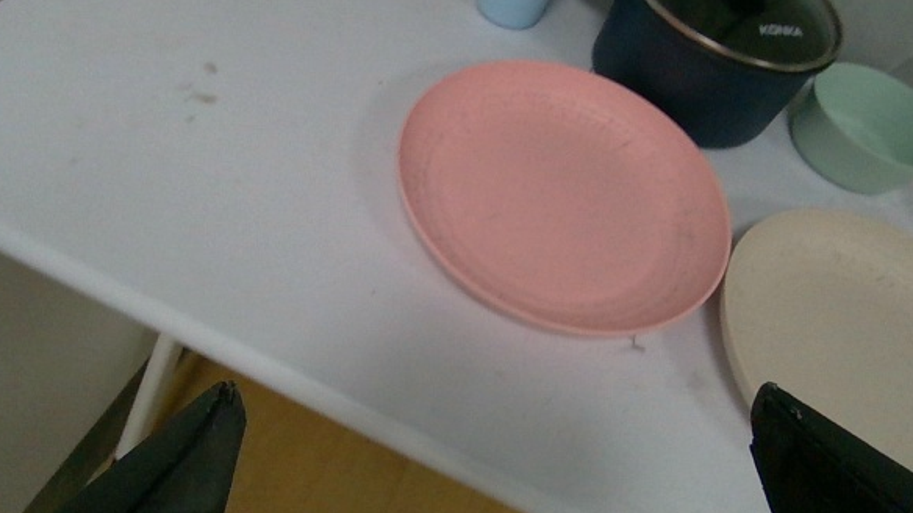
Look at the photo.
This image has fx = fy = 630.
Operator: Which sideways direction, as seen in the image, moves the gripper toward the beige plate at x=826, y=286?
Robot: right
Operator: what move in the camera's directions, left/right, up/down and forward/back, gets the beige plate at x=826, y=286 to where the pink plate at x=558, y=196 is?
Robot: left: 18.6 centimetres, up: 6.3 centimetres, forward: 0.1 centimetres
